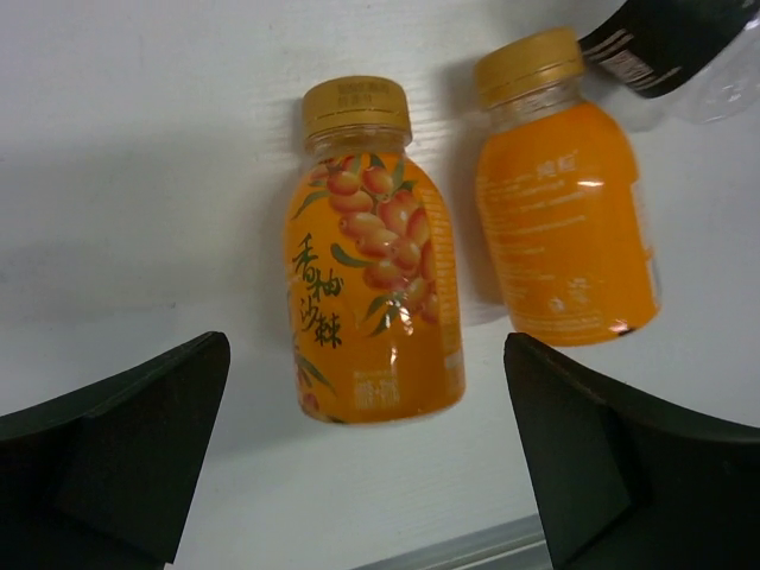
Can you estimate how long the orange bottle at pixel (368,228) is?
[A] 8.4 inches [B] 2.5 inches [C] 4.5 inches
C
How far away from the viewer does the orange bottle at pixel (368,228) sit?
[A] 5.8 inches [B] 10.5 inches
A
Measure the dark label at pixel (656,44) to the orange bottle at pixel (368,228), straight line.
[A] 5.1 inches [B] 10.9 inches
A
Ignore everything else; how wide is the orange bottle at pixel (368,228)?
[A] 2.3 inches [B] 3.4 inches
A
